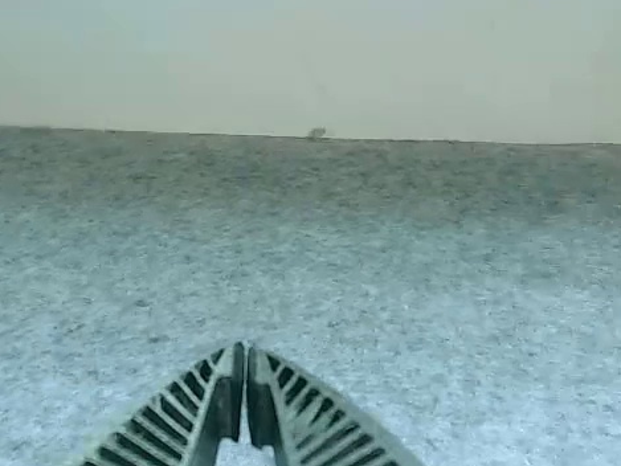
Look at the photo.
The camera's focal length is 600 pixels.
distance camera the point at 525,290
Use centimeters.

That's 31.5 centimeters.

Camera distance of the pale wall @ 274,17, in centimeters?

Estimated at 39.6 centimeters.

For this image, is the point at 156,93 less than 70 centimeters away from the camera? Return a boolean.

true

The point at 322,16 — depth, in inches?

About 15.6 inches.

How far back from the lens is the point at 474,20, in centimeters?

Roughly 39.7 centimeters.

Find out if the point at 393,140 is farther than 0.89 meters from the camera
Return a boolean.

false

